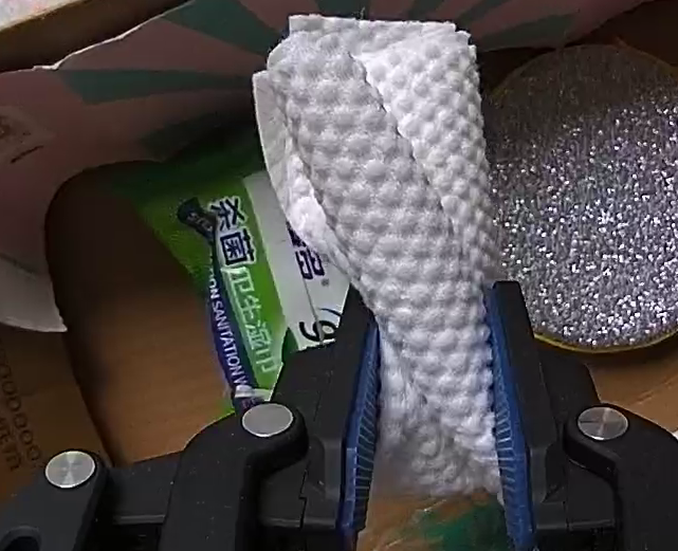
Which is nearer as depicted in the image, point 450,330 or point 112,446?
point 450,330

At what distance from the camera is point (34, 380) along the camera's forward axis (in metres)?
0.194

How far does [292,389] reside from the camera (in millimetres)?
91

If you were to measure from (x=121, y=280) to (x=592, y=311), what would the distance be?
16.3cm

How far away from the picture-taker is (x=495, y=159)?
211 millimetres

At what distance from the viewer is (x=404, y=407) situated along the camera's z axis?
9.3cm

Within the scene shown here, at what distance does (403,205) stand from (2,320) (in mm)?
150

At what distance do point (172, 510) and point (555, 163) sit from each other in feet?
0.592

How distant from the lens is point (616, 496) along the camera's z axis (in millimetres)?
65

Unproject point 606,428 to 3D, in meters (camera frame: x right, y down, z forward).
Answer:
(0.031, 0.020, 0.073)

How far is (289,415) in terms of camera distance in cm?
8.1

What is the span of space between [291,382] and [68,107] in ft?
0.389

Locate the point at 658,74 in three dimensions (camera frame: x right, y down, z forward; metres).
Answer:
(0.114, -0.069, 0.205)

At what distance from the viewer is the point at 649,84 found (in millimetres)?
206

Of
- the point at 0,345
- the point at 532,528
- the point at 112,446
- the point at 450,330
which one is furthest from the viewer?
the point at 112,446

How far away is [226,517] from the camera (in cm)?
6.5

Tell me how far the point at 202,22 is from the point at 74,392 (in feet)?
0.442

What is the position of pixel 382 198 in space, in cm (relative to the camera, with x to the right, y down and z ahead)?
(0.6, -1.0, 8.4)

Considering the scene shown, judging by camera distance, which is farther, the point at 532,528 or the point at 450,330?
the point at 450,330

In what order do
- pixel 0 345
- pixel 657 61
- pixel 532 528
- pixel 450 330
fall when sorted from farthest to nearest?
pixel 657 61 → pixel 0 345 → pixel 450 330 → pixel 532 528

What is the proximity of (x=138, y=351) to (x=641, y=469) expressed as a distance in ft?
0.626

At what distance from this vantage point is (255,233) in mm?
182

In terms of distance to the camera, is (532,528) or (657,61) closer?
(532,528)
